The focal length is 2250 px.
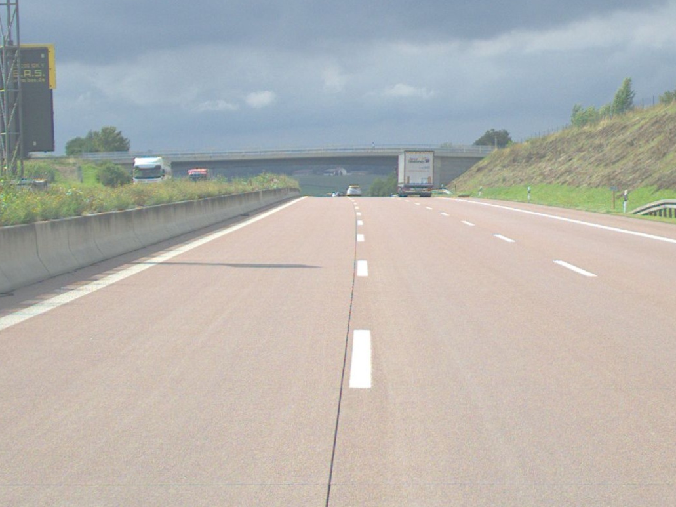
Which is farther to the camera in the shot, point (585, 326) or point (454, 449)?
point (585, 326)

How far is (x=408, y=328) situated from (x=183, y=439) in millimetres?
8970

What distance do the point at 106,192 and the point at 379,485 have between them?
29.6 m

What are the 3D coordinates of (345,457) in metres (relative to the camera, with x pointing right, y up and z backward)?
(0.04, -1.08, -12.00)

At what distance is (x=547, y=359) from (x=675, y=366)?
3.97ft

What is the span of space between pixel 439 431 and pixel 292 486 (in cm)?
245

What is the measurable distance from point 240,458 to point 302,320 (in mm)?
10947

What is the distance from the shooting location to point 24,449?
12325 mm

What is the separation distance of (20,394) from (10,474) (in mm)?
3932

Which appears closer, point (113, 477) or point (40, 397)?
point (113, 477)

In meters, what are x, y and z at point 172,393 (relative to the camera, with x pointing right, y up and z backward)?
(-1.13, -0.95, -15.37)

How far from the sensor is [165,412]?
560 inches

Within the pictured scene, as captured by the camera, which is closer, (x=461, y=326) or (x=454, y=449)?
(x=454, y=449)

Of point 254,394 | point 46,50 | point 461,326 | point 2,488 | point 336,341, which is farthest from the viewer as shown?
point 46,50

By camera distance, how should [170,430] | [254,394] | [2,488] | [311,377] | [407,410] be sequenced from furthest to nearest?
[311,377]
[254,394]
[407,410]
[170,430]
[2,488]

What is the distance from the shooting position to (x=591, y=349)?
63.1 feet

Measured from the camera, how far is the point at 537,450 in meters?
12.0

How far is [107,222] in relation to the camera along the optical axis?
129 ft

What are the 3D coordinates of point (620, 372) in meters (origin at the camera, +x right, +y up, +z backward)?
(2.15, -0.90, -17.03)

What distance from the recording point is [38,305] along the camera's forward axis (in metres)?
25.1

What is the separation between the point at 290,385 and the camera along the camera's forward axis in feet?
52.7

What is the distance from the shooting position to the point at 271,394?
15312mm

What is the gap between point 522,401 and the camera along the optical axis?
1494 centimetres
